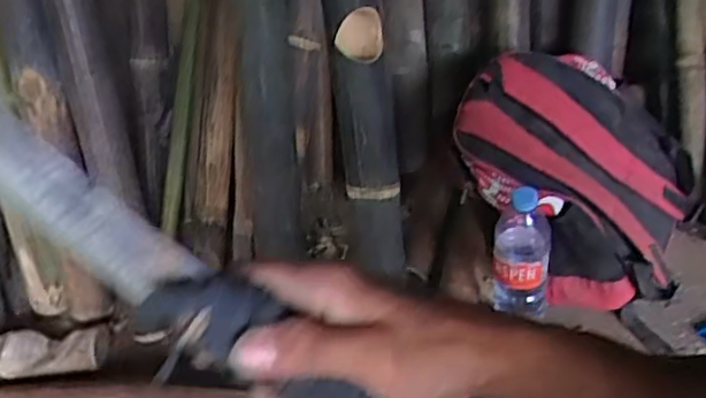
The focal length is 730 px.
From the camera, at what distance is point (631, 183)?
1.042 metres

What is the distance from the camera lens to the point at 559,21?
1.220 meters

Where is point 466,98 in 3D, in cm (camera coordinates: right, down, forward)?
(15.8, -14.1, 102.7)

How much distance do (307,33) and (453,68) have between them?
9.91 inches

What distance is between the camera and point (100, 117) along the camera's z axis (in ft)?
3.125

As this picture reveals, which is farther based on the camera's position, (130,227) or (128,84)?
(128,84)

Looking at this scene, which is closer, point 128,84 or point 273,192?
point 273,192

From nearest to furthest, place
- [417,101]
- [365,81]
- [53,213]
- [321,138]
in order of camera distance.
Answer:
1. [53,213]
2. [365,81]
3. [417,101]
4. [321,138]

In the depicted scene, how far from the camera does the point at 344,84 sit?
829 mm

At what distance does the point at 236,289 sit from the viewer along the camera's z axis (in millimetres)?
350

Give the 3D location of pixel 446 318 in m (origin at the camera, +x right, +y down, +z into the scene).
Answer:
(0.044, 0.056, 0.349)

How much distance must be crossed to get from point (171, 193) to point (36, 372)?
12.06 inches

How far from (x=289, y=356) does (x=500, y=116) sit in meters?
0.741

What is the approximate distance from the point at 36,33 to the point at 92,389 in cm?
44.7

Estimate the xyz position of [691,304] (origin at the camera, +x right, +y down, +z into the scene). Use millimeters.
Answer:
(447, 139, 970)

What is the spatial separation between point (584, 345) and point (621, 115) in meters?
0.742

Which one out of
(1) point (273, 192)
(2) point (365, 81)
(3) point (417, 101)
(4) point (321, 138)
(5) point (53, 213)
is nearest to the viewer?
(5) point (53, 213)

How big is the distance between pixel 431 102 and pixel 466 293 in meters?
0.338

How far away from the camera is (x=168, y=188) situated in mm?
1102

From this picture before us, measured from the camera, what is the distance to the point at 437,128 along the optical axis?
1230 mm

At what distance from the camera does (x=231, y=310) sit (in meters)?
0.345

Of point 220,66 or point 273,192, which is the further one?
point 220,66

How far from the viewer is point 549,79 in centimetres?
105.3
